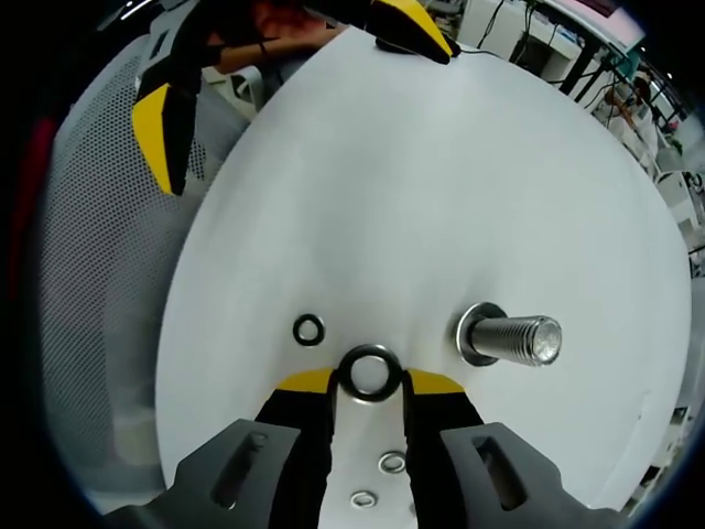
Tell me if the large washer at (368, 353) is farther away than the large upright bolt at (508, 336).
yep
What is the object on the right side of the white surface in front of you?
A threaded metal bolt
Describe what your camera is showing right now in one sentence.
My gripper is holding a dark ring between its yellow-tipped fingers above a white surface with a threaded metal bolt and several smaller rings on it, while another yellow-and-black gripper is visible at the top.
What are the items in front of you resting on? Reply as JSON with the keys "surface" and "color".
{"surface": "tabletop", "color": "white"}
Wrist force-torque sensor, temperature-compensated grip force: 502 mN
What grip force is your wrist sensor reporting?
502 mN
